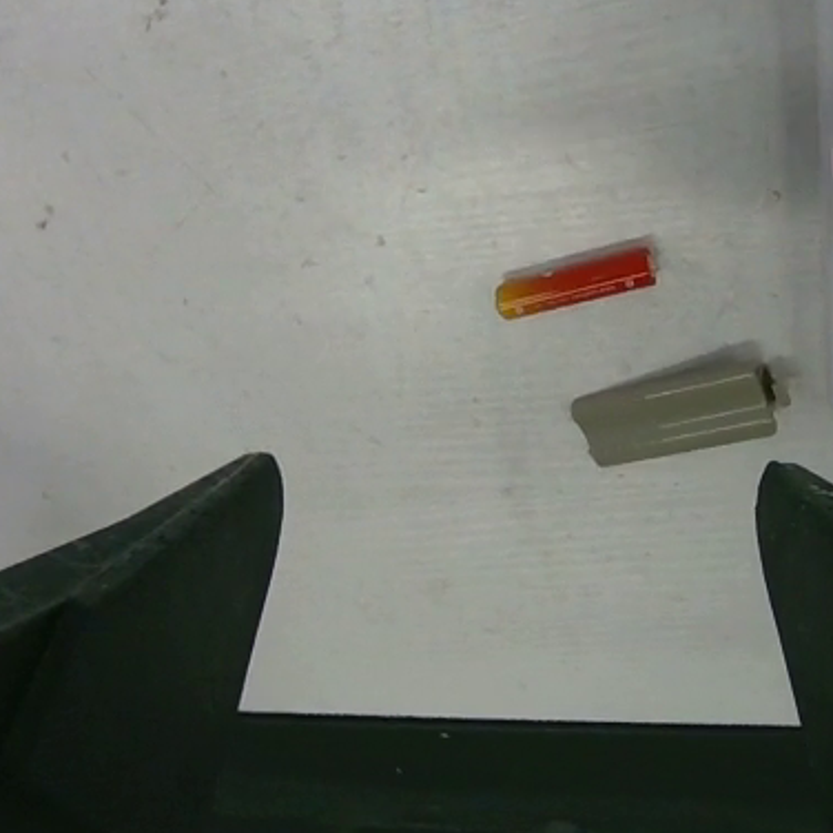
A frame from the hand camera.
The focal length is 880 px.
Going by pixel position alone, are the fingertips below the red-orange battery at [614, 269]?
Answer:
Yes.
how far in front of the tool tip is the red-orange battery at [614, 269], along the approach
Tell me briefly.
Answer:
The red-orange battery at [614, 269] is 84 millimetres ahead.
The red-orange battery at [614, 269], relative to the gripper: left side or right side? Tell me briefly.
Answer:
Right, I think.
